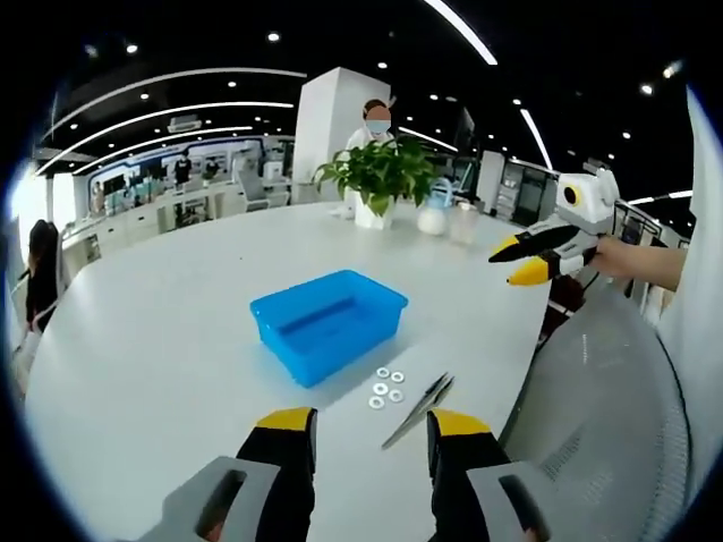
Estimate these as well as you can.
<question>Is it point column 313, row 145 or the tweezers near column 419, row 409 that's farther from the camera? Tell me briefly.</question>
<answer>My answer is point column 313, row 145.</answer>
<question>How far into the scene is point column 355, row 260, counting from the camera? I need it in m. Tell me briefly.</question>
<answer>I'd estimate 0.56m.</answer>
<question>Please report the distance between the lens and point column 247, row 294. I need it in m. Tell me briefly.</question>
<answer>0.39m from the camera.</answer>
